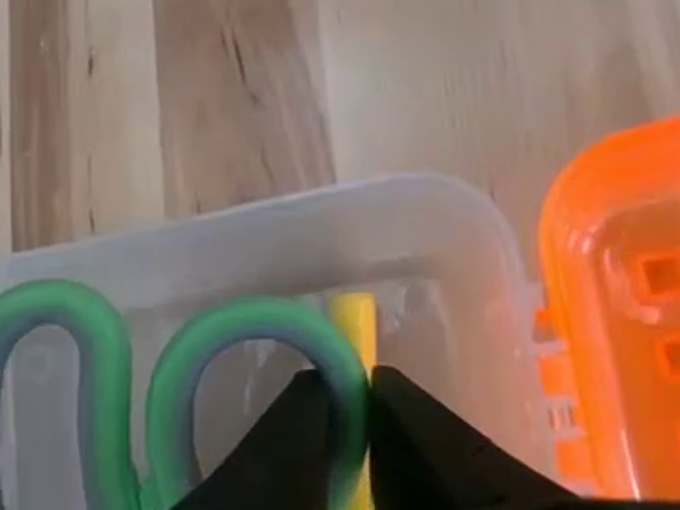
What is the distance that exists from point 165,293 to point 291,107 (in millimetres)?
55

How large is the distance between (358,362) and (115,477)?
0.049m

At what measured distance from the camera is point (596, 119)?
0.141 m

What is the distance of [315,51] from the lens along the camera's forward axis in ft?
0.502

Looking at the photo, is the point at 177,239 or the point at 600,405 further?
the point at 177,239

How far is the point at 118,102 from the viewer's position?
15.8 centimetres

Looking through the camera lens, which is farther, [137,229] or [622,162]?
[137,229]

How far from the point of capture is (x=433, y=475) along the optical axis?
0.066 metres

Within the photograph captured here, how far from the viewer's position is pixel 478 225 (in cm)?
13.9

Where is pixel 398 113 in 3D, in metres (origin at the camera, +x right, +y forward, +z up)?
(0.013, 0.147, 0.033)

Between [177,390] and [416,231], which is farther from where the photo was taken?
[416,231]

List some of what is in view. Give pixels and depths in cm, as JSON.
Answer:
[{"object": "green-handled scissors", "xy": [109, 400], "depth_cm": 10.8}, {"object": "yellow pencil", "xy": [362, 315], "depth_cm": 12.2}]

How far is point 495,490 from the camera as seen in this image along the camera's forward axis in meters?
0.062

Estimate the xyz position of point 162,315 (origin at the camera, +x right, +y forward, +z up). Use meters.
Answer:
(-0.043, 0.143, -0.015)

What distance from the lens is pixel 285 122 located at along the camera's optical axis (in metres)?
0.150

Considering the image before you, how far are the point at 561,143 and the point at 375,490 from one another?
0.296 ft

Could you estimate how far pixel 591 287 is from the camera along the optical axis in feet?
0.413

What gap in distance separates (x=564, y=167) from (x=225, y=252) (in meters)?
0.079
